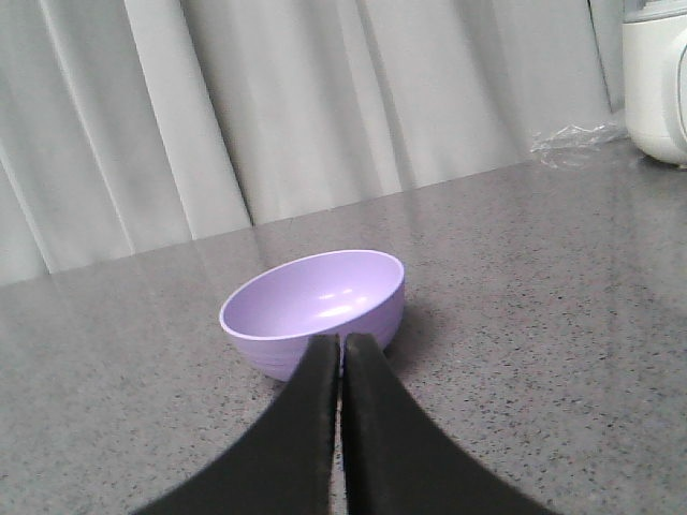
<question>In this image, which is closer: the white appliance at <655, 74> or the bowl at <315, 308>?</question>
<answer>Closer: the bowl</answer>
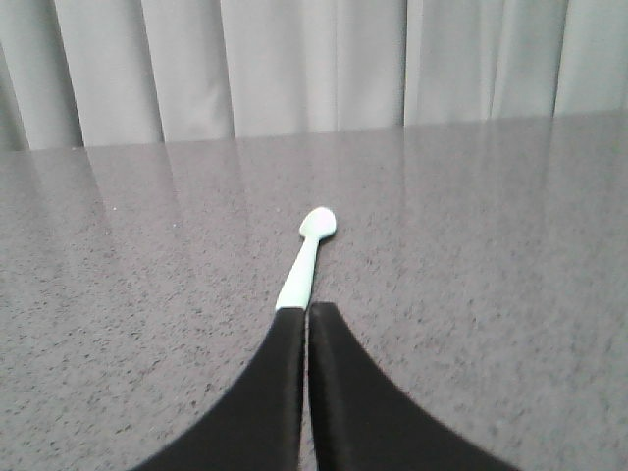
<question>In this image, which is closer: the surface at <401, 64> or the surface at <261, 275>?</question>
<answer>Closer: the surface at <261, 275></answer>
